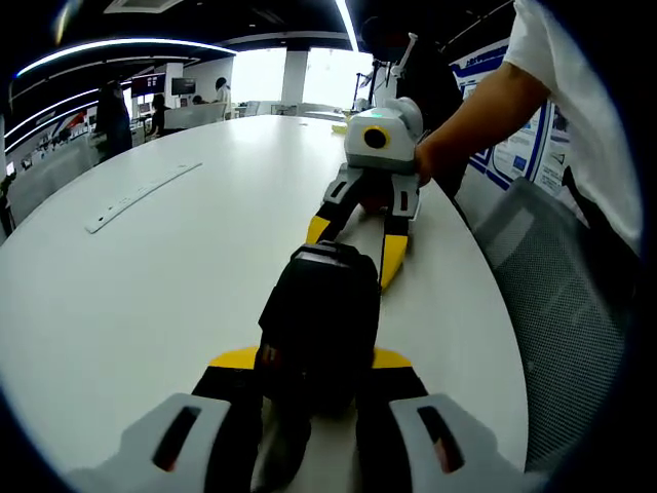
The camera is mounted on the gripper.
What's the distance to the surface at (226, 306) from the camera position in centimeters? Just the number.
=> 15.4
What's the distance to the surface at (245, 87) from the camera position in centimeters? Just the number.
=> 429.5
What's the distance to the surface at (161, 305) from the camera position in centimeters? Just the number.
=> 13.9
